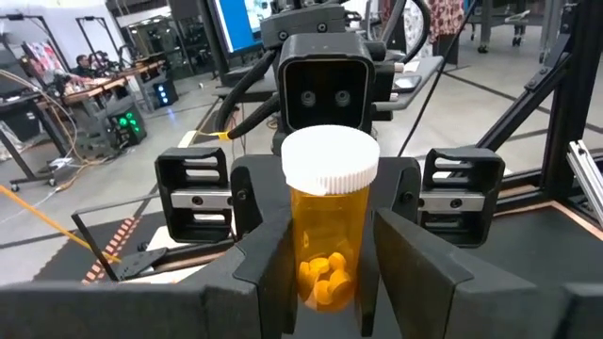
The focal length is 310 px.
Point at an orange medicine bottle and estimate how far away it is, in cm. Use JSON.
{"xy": [330, 153], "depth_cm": 8.2}
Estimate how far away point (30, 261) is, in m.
2.21
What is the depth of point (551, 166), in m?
0.48
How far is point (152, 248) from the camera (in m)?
0.60
